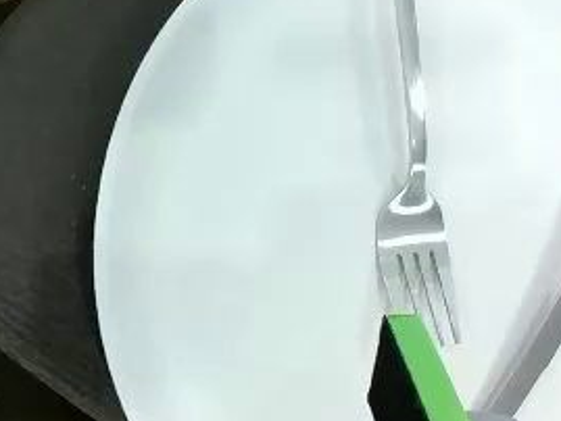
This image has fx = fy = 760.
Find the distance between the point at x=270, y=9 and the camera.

Somewhere near 23.8 centimetres.

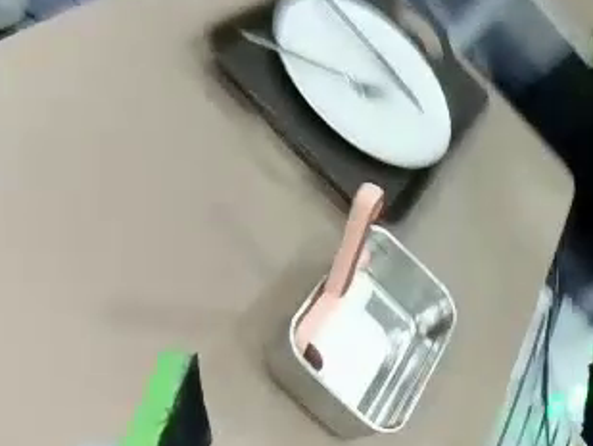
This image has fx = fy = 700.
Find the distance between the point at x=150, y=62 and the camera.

Somewhere near 66.3 centimetres.

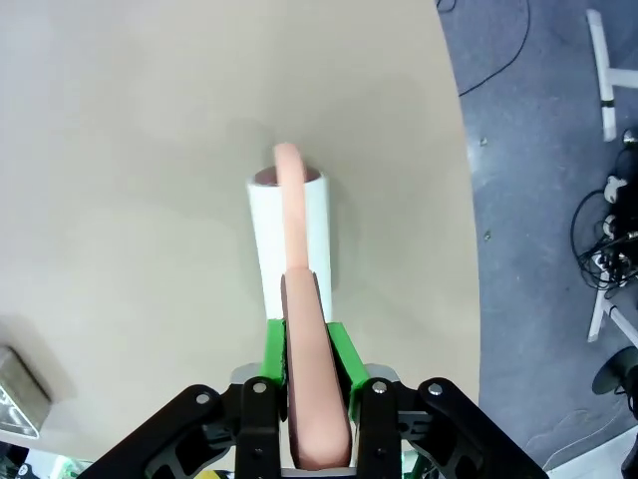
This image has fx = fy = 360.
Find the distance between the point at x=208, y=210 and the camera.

Somewhere near 24.2 centimetres.

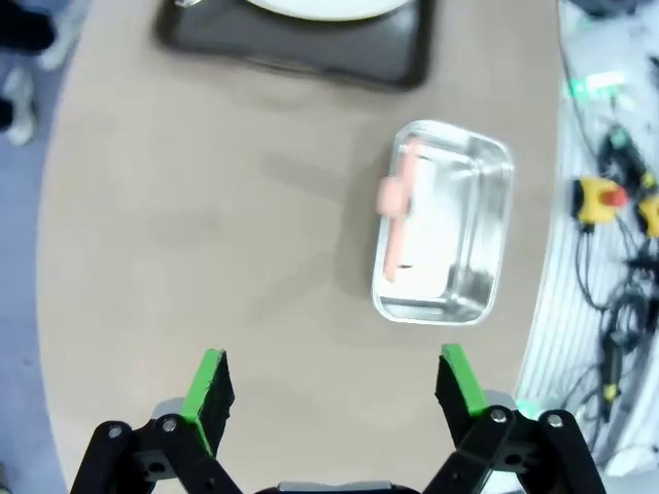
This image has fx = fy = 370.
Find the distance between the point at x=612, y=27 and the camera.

Somewhere near 42.8 centimetres.

